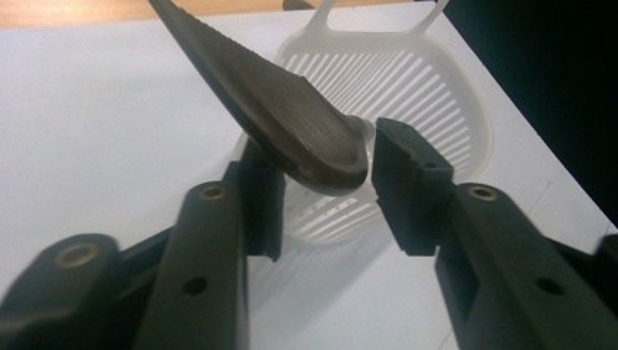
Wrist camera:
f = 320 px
**Checking: how far is the white slatted basket located at (407, 80) from my camera right now (inches)?**
About 8.6 inches

**Estimate the distance between the camera and point (67, 70). (in inches)**
About 7.2 inches

**From where this photo was taken, how far away is point (18, 228) (inches)?**
About 5.6 inches

**Guess how far point (123, 244) is from the lens. (in inches)**
About 6.2 inches

**Can you see whether point (423, 118) or point (569, 102) is farther from the camera?**
Point (569, 102)

**Is point (108, 318) more in the foreground than point (455, 199)? (Y/N)**
Y

